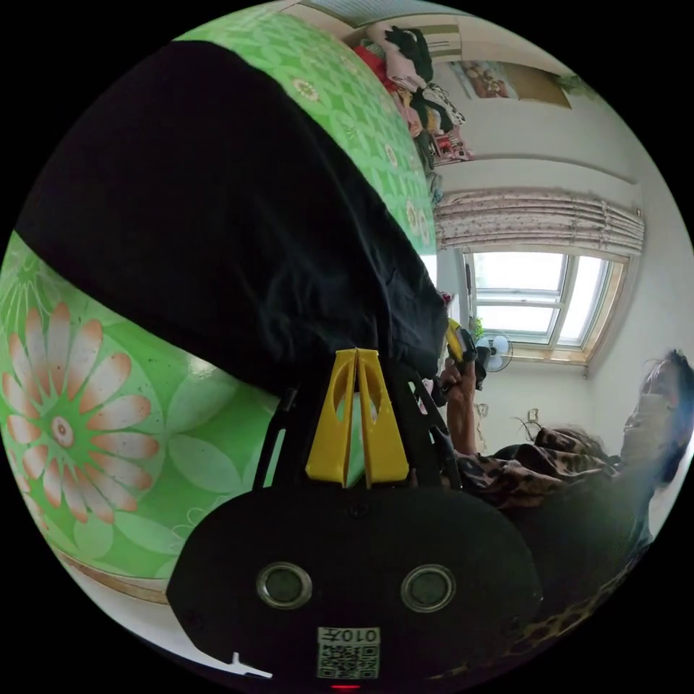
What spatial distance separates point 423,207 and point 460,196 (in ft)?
5.074

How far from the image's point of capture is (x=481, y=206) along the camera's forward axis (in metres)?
1.335

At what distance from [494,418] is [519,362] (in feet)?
3.480

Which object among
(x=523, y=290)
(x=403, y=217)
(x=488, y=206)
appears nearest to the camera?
(x=403, y=217)

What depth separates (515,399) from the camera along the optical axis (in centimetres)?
245.6

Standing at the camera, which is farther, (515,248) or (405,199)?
(515,248)

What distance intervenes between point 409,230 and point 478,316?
3003 millimetres

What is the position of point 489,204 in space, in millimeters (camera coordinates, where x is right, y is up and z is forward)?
(1288, 1376, 1288)

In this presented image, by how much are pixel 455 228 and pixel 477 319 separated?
150.1 cm

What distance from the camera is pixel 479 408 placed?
271.1 centimetres

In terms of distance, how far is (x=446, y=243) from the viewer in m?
1.841

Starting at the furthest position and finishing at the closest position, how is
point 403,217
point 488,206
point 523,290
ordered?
point 523,290
point 488,206
point 403,217

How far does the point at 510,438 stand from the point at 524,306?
6.283ft

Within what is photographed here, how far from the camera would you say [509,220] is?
50.42 inches

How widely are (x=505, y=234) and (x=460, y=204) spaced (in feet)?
1.788

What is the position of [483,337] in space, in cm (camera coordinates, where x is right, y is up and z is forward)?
(186.2, 22.4, 245.7)

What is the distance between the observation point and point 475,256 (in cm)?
222.4

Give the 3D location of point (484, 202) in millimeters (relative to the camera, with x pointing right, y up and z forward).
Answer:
(1251, 1393, 1303)

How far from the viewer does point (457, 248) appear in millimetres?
1927

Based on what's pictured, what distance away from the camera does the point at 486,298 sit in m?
2.548

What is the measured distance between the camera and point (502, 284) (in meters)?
2.319
